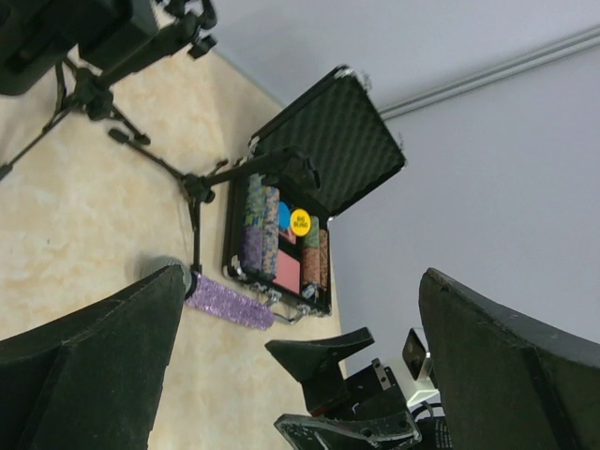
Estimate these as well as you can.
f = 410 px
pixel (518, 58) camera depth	87.4 cm
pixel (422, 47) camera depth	82.4 cm
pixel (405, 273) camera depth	93.4 cm
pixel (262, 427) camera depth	60.3 cm
